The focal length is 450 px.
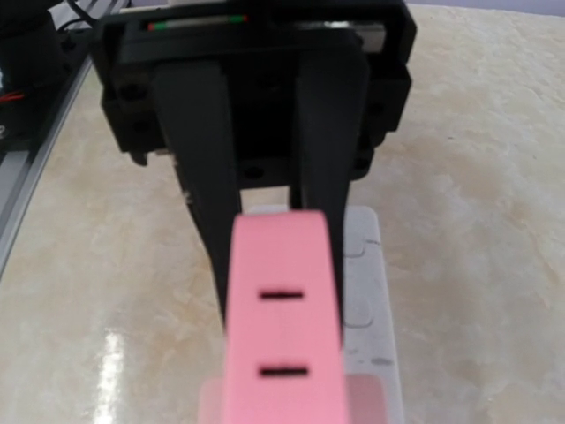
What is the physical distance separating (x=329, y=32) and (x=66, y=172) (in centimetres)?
27.0

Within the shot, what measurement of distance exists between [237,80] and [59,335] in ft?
0.637

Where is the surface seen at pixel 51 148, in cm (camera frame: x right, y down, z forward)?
(-18.6, -5.2, 34.4)

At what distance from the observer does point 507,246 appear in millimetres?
282

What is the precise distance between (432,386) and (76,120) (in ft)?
1.120

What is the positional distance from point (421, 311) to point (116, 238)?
0.642 ft

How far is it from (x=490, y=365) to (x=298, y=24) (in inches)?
8.05

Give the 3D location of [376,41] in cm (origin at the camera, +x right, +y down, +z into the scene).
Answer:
(3.1, -5.3, 13.3)

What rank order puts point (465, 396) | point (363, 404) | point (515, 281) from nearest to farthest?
point (363, 404), point (465, 396), point (515, 281)

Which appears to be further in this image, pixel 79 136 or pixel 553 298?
pixel 79 136

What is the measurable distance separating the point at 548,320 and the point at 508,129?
0.186 meters

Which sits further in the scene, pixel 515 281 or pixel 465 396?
pixel 515 281

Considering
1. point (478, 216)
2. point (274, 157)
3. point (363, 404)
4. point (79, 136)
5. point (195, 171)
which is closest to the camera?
point (195, 171)

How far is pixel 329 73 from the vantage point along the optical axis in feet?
0.374

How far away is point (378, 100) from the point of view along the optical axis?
0.476ft

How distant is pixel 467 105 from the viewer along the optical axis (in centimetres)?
38.5

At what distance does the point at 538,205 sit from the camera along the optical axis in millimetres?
306

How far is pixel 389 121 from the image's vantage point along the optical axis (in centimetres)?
15.5

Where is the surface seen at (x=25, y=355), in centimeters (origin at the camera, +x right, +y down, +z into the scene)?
(-14.3, 8.1, 22.9)

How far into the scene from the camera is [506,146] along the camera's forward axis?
0.349 metres

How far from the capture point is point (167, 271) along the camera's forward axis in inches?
10.56

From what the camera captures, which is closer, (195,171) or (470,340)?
(195,171)

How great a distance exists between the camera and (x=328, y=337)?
0.064 m
